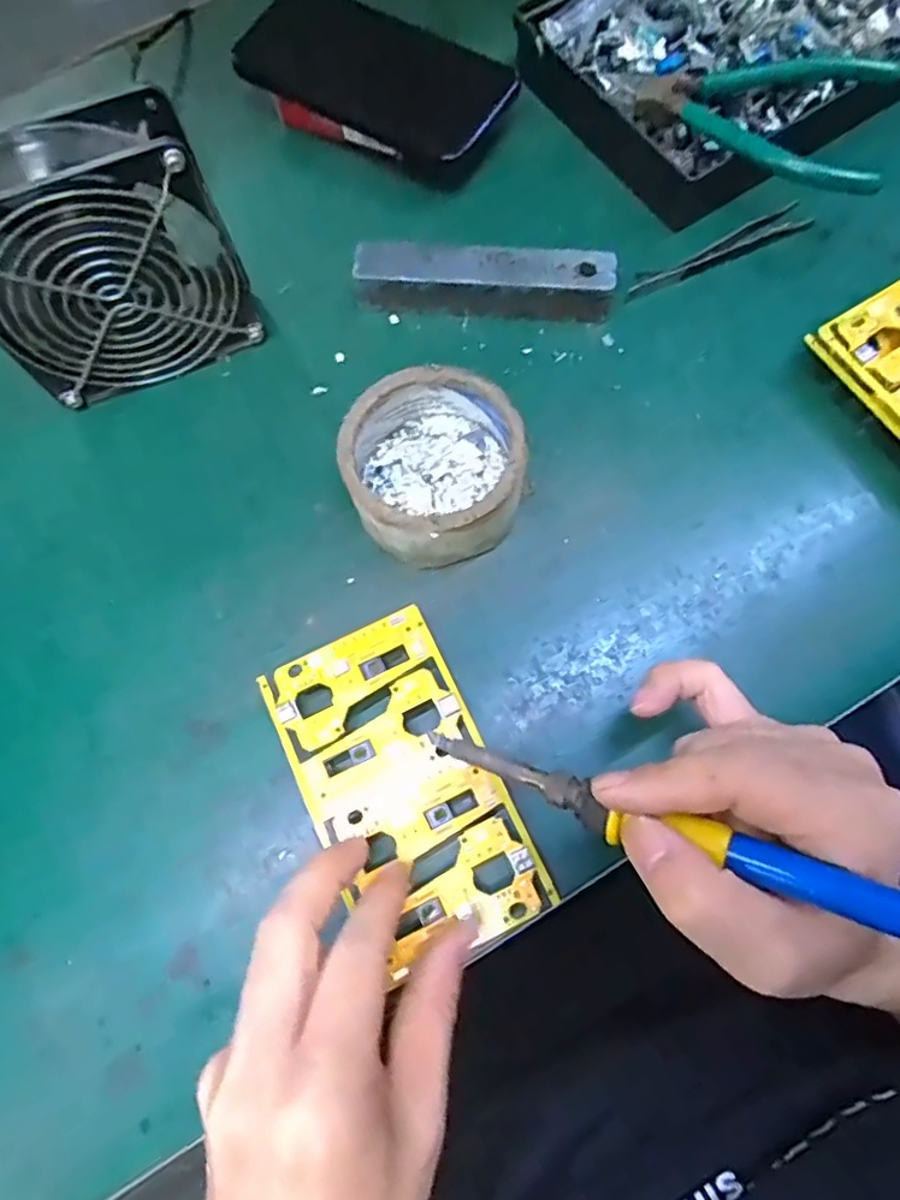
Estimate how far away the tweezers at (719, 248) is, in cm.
38.8
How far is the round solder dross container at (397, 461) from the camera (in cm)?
33.2
